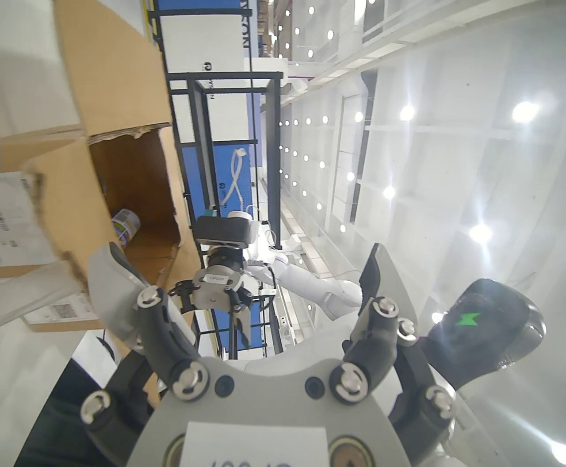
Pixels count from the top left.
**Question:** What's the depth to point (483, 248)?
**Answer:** approximately 3341 mm

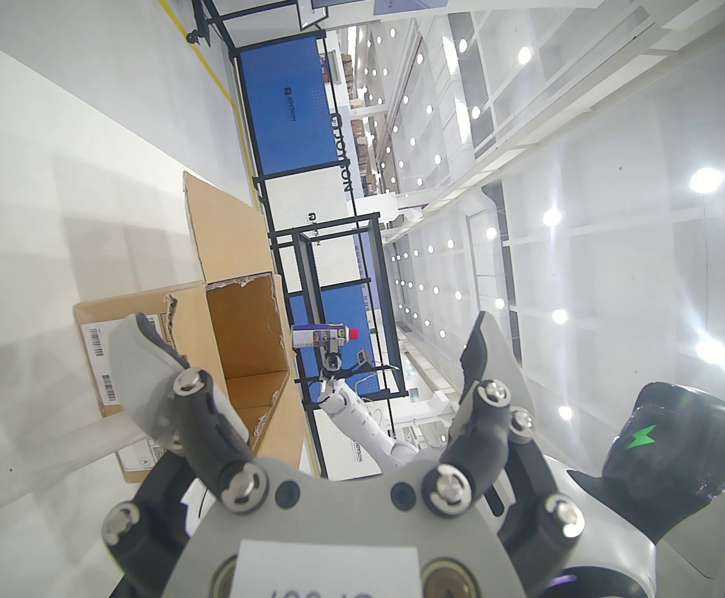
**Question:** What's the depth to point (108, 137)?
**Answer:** approximately 378 mm

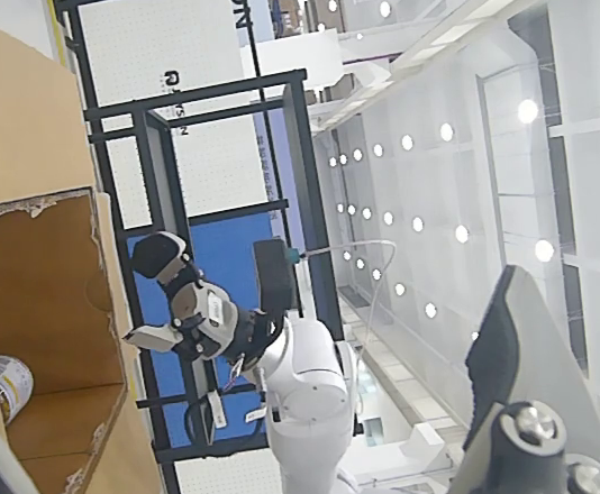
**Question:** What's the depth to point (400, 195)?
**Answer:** approximately 7173 mm

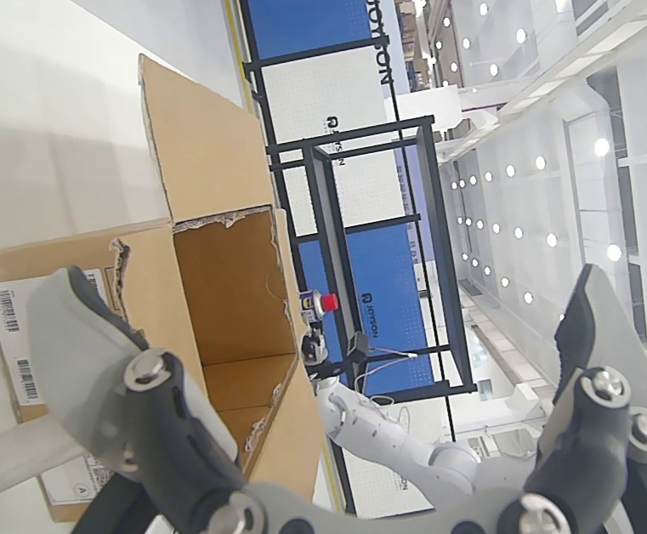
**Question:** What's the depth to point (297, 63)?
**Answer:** approximately 3268 mm

